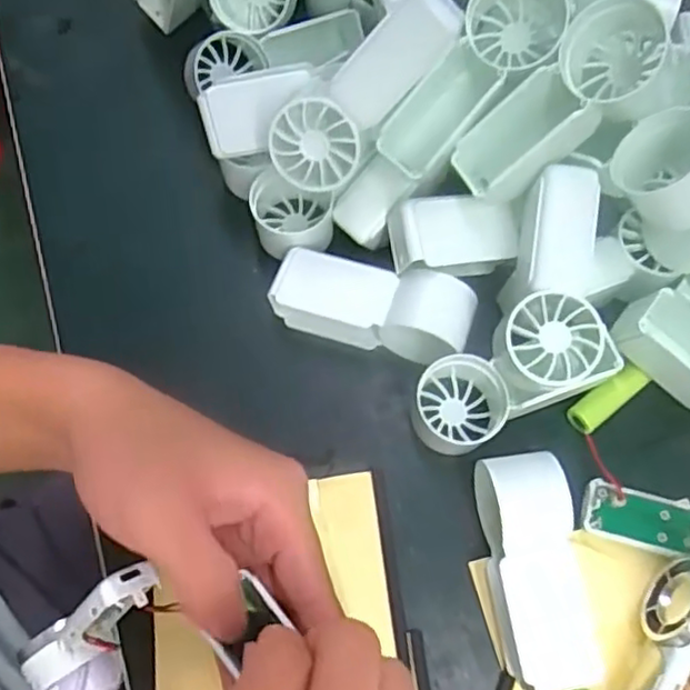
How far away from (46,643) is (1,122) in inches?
39.96

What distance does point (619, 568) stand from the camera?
0.31m

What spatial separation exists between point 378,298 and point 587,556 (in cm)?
14.9

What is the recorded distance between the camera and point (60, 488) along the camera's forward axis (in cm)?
49.2

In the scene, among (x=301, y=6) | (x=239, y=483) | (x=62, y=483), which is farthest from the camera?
(x=62, y=483)

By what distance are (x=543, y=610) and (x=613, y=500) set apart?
0.06 meters

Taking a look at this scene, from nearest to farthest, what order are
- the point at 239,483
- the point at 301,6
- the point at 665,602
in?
the point at 239,483 < the point at 665,602 < the point at 301,6

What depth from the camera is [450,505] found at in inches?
12.76

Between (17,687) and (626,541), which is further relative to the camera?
(17,687)

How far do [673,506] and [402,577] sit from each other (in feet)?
0.41

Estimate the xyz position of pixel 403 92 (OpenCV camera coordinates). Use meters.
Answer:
(0.024, -0.102, 0.287)

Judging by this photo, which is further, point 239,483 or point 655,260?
point 655,260

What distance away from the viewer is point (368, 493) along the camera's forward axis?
1.057 ft

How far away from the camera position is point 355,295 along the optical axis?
32.7 cm

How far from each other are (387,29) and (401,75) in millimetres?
17

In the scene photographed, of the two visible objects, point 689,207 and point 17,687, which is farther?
point 17,687

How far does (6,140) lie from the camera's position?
1108 millimetres

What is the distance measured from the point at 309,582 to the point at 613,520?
0.464ft

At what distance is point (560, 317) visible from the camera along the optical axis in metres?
0.29

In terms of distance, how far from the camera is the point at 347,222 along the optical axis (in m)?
0.34

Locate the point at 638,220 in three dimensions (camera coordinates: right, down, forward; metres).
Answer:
(0.140, -0.060, 0.336)

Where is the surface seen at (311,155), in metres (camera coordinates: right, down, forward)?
(-0.014, -0.081, 0.302)

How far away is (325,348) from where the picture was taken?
13.80 inches
